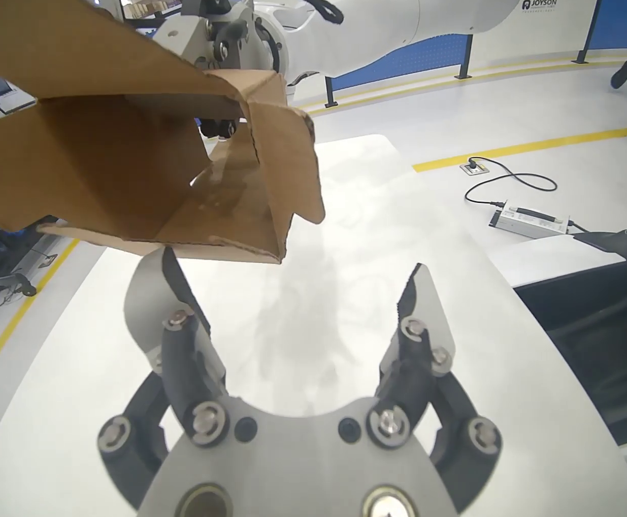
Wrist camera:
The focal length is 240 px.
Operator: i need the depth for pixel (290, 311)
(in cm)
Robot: About 28.3 cm.
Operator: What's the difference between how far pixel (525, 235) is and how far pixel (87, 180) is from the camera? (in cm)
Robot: About 96.1 cm.
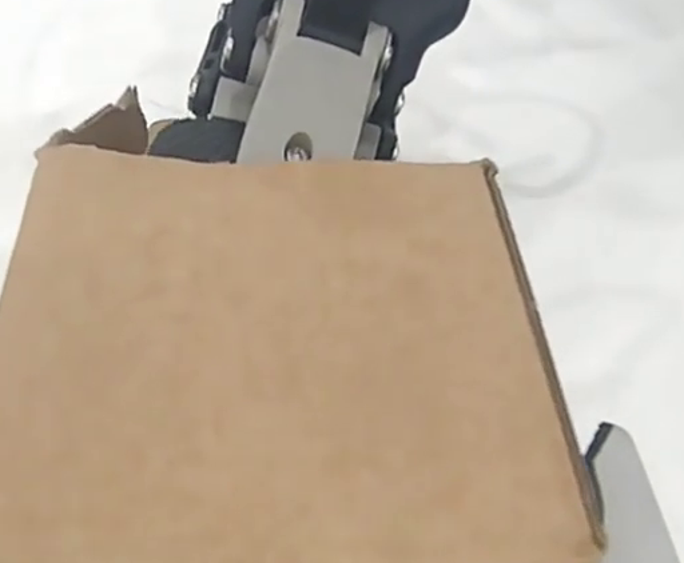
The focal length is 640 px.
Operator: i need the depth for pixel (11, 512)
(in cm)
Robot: About 7.0 cm.
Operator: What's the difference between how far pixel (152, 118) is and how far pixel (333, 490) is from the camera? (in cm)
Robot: About 18.7 cm.
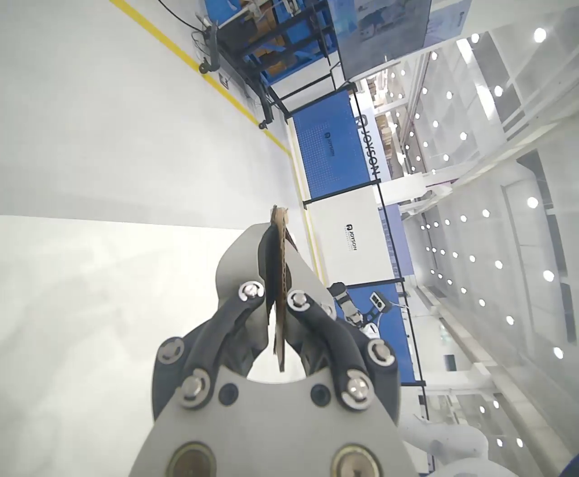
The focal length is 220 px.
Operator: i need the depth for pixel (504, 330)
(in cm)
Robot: About 442.7 cm.
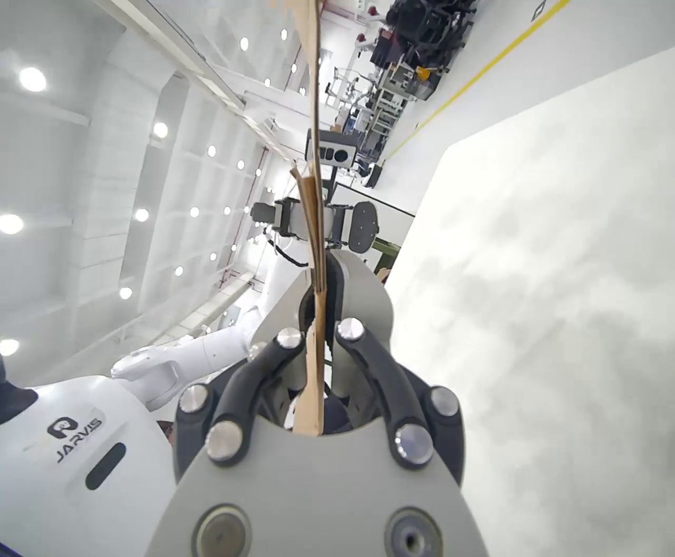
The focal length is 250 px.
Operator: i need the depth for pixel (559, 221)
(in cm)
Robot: About 24.3 cm.
